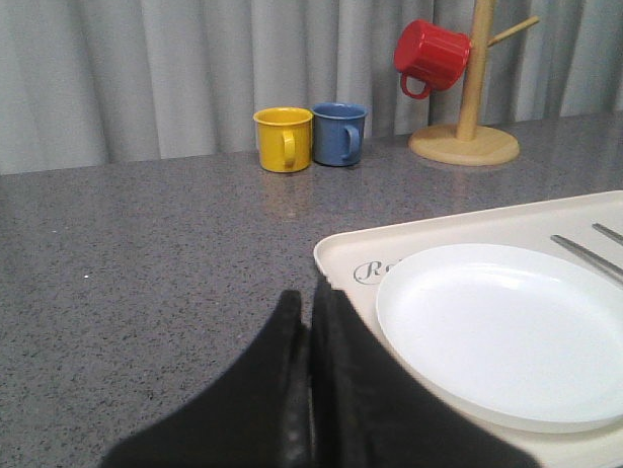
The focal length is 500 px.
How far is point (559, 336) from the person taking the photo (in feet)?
1.143

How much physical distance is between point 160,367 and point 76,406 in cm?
5.2

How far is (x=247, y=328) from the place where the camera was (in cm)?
36.7

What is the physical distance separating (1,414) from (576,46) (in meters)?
0.874

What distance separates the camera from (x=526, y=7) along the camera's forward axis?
2.436ft

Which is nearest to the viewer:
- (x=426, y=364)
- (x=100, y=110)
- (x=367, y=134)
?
(x=426, y=364)

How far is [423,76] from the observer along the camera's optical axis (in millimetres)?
620

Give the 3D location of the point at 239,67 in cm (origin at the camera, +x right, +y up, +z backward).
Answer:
(-9.8, 22.7, -66.9)

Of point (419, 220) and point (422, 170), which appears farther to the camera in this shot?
point (422, 170)

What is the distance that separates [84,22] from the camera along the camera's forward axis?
598 millimetres

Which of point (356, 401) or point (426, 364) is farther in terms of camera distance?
point (426, 364)

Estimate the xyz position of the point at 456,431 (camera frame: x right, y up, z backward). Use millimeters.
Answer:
(19, -25, -65)

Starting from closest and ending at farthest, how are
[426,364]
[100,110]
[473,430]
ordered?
1. [473,430]
2. [426,364]
3. [100,110]

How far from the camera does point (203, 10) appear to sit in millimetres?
623

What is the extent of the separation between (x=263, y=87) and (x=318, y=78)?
8.5 cm

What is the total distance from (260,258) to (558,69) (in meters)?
0.650

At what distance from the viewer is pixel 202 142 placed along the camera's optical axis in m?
0.691

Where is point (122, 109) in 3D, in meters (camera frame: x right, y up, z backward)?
(-0.251, 0.165, -0.659)

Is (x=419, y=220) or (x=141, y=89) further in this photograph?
(x=141, y=89)

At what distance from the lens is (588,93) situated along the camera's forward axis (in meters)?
0.830

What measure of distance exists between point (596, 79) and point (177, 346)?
2.665 feet

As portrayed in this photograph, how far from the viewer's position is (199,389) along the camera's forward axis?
32.5 centimetres

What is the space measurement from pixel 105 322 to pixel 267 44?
43.0cm
